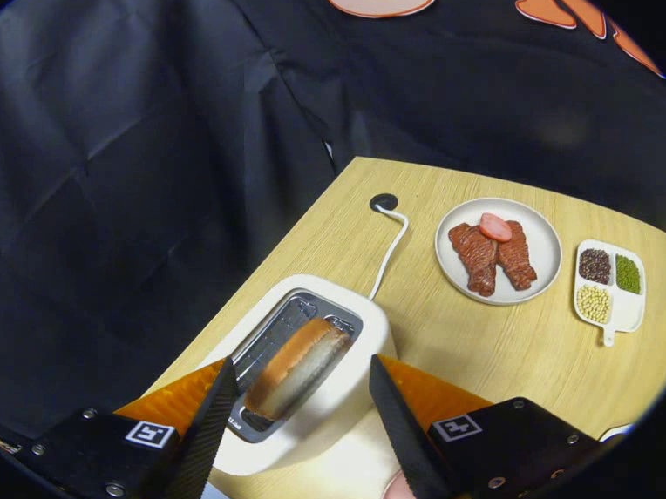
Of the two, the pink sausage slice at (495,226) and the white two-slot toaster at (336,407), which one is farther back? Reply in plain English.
Looking at the pink sausage slice at (495,226) and the white two-slot toaster at (336,407), the one further back is the pink sausage slice.
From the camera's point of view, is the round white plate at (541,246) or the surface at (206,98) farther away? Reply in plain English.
Of the surface at (206,98) and the round white plate at (541,246), the camera is farther from the surface at (206,98).
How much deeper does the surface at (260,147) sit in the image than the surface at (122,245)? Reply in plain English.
The surface at (260,147) is farther from the camera than the surface at (122,245) by 7.7 inches.
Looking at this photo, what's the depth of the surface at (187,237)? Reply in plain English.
The camera is separated from the surface at (187,237) by 29.5 inches.
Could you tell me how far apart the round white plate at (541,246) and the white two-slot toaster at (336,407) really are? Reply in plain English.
The distance separating the round white plate at (541,246) and the white two-slot toaster at (336,407) is roughly 15.7 inches.
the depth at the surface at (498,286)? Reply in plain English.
The surface at (498,286) appears at a camera distance of 14.0 inches.
